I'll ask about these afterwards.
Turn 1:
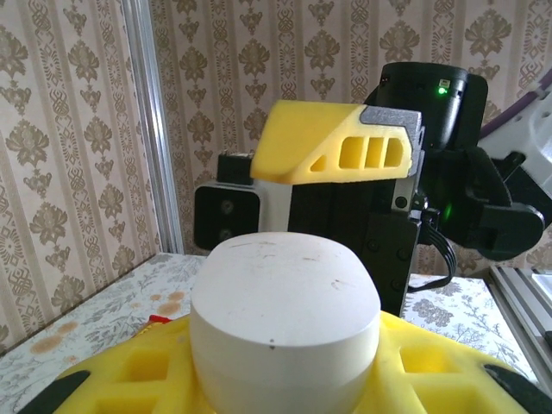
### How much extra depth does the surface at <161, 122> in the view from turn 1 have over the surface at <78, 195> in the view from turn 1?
16.2 centimetres

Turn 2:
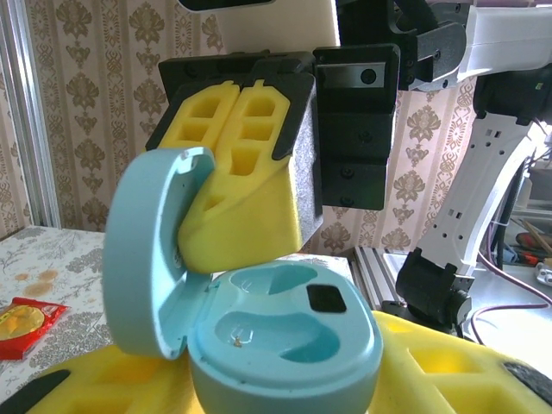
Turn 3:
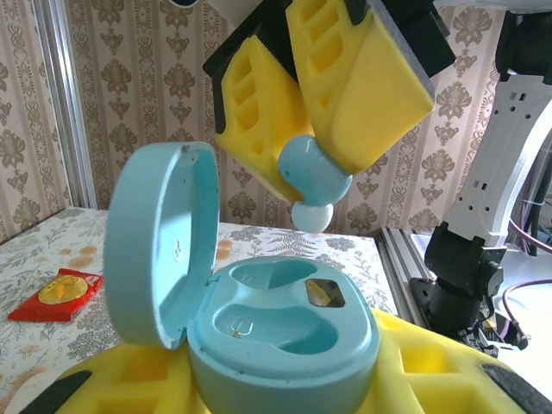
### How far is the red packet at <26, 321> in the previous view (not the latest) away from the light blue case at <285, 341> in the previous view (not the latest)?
52.4 centimetres

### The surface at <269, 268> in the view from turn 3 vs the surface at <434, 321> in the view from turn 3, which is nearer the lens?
The surface at <269, 268> in the view from turn 3

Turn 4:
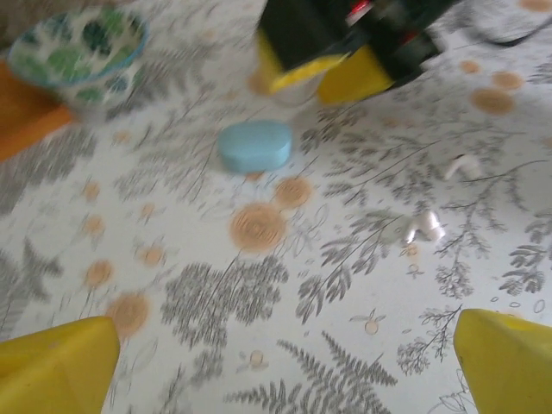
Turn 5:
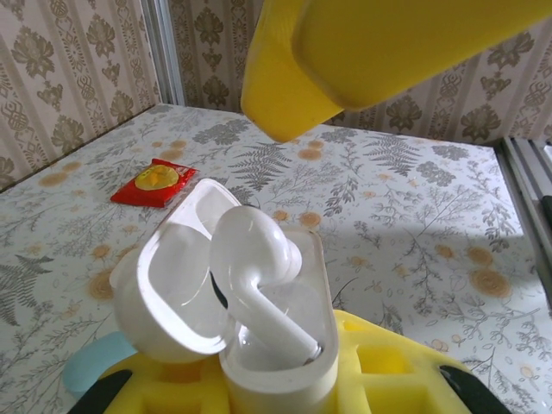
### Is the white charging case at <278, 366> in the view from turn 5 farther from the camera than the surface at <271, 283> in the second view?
No

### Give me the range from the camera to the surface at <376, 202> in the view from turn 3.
75.8 centimetres

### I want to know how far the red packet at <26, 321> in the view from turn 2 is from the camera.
44.9 centimetres

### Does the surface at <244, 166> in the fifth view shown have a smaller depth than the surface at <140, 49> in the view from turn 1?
Yes

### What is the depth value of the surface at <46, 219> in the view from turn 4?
26.2 centimetres

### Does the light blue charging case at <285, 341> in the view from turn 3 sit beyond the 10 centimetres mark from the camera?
No

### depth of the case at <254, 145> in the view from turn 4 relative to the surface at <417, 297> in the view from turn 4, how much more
4.5 centimetres

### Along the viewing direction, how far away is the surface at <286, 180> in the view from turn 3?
9.1 centimetres

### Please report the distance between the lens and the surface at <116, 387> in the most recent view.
5.8 centimetres

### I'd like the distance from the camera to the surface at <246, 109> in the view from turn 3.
10.9 centimetres

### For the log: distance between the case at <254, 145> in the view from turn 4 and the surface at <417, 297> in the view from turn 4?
16.0 centimetres

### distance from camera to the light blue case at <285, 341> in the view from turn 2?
7.3 centimetres

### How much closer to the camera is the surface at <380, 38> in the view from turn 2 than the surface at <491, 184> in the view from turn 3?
18.5 centimetres

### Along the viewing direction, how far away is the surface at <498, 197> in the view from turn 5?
47.5 centimetres

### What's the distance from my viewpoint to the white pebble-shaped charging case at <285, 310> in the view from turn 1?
6.1 centimetres

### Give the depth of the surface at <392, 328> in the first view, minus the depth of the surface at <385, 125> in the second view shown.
-5.8 centimetres

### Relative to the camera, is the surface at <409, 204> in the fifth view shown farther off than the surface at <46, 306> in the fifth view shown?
Yes

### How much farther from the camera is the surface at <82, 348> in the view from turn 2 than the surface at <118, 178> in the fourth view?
15.4 centimetres

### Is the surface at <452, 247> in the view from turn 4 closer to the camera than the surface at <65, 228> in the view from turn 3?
Yes

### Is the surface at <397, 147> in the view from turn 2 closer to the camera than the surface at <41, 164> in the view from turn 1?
No

